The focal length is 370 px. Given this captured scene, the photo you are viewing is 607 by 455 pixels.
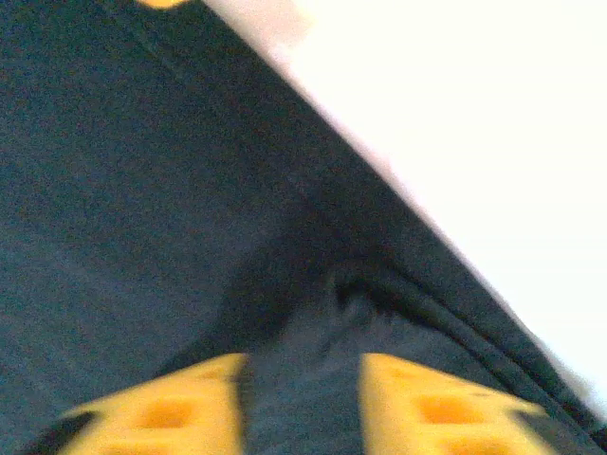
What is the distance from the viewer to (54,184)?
138 millimetres

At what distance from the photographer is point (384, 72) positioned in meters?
0.106

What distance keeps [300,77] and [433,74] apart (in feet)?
0.127

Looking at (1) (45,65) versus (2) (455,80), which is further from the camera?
(1) (45,65)

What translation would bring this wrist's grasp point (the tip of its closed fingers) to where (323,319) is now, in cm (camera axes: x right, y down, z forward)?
(0.6, -0.4, 3.8)

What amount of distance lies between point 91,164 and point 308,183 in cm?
8.0

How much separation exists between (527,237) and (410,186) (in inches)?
1.50

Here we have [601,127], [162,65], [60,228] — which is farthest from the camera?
[60,228]

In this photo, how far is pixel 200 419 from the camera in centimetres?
6.2

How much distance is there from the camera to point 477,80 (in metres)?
0.101

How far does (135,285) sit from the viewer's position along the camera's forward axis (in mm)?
144

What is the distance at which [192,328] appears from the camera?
0.144 m

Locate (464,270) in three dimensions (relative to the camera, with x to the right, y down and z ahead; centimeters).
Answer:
(5.2, 1.3, 12.0)

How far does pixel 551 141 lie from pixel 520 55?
2.5 centimetres

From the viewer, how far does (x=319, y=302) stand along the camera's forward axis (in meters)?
0.131

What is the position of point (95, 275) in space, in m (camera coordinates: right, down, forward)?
(-0.082, 0.017, 0.146)

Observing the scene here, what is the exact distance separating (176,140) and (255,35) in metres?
0.043

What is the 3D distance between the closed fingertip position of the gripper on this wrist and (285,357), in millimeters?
49

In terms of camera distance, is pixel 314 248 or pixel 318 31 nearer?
pixel 318 31

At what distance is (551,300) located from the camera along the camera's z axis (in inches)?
4.57

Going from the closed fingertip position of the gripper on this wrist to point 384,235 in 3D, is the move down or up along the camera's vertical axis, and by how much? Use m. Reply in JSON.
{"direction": "up", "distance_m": 0.034}

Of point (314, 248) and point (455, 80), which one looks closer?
point (455, 80)

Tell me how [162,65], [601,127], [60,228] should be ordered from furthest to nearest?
1. [60,228]
2. [162,65]
3. [601,127]

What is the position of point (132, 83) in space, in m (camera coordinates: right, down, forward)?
(-0.058, -0.050, 0.124)

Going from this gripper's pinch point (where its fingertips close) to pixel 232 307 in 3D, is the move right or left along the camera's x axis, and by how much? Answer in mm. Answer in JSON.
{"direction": "left", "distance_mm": 27}

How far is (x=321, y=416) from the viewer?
14.8 centimetres

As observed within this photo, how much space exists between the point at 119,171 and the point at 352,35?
0.298 feet
